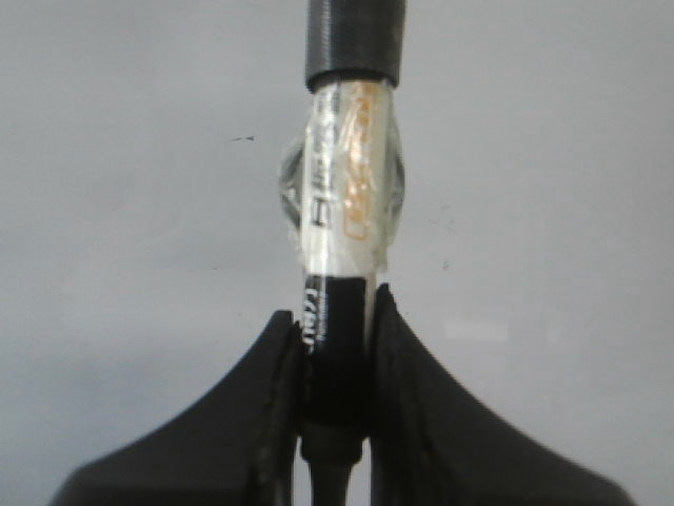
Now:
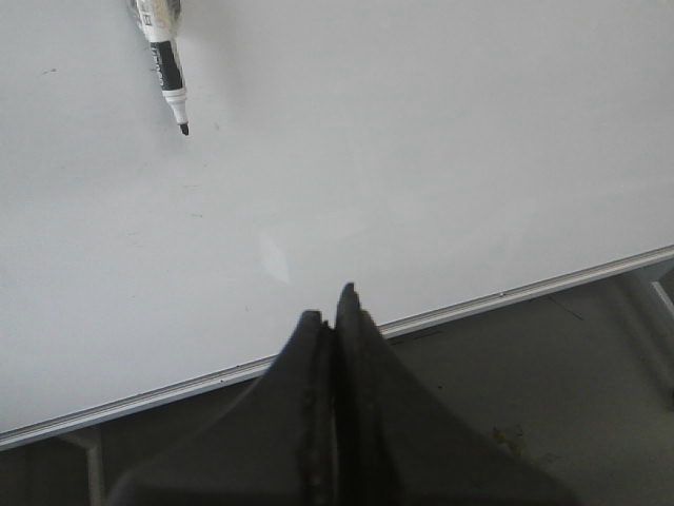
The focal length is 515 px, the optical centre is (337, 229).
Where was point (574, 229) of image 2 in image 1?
out of view
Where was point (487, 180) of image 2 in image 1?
out of view
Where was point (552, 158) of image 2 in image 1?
out of view
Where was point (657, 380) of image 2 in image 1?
out of view
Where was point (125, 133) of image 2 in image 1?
hidden
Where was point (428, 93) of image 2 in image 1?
out of view
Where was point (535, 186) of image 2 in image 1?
out of view
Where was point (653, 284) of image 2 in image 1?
out of view
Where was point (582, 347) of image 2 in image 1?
out of view
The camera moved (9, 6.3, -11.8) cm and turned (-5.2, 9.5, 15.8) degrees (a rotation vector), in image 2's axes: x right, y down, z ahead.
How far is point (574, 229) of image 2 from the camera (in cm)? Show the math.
Match in image 1: out of view, so can't triangulate
Depth: about 49.6 cm
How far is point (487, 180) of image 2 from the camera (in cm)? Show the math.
Match in image 1: out of view, so can't triangulate
Depth: about 44.1 cm
